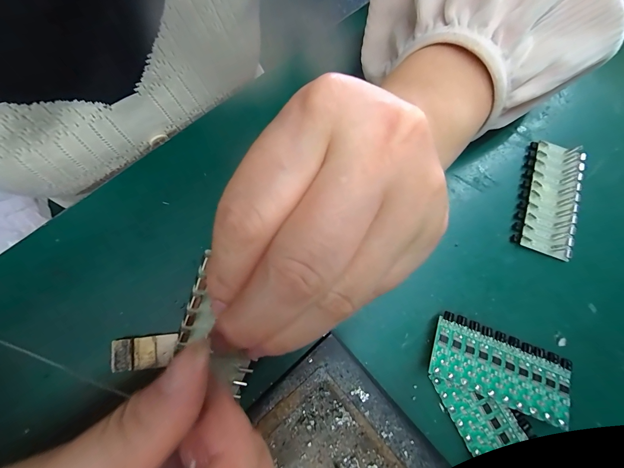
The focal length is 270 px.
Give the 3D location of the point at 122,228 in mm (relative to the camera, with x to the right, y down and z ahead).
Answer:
(-128, -4, 183)

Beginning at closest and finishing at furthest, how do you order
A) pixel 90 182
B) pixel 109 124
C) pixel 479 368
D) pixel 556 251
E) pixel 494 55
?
1. pixel 494 55
2. pixel 479 368
3. pixel 556 251
4. pixel 109 124
5. pixel 90 182

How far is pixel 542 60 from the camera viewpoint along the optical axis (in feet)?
0.440

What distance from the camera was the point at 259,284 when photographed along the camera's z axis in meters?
0.074

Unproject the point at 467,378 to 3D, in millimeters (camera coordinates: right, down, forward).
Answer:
(86, 80, 150)

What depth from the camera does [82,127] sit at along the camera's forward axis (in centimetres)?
18.8

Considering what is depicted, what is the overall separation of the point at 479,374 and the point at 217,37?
27.7 cm

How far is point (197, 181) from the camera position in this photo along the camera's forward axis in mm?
190

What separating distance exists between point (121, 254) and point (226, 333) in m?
0.140

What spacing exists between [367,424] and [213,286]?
11.7 centimetres

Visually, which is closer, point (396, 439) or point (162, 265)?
point (396, 439)

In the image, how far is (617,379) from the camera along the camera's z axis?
0.531 ft

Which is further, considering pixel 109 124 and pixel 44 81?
pixel 109 124

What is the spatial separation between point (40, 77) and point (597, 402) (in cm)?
37.9

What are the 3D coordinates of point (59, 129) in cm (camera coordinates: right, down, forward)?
(-16.9, -7.0, 18.2)

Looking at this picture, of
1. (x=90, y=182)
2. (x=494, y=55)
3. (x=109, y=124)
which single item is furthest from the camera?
(x=90, y=182)

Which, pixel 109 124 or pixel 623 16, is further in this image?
pixel 109 124

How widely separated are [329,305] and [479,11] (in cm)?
15.5

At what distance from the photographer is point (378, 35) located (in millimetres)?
178

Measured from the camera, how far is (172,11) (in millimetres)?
171

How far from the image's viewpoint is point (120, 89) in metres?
0.185

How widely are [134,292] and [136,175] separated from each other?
0.080 metres

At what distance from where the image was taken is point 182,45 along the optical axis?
7.38 inches
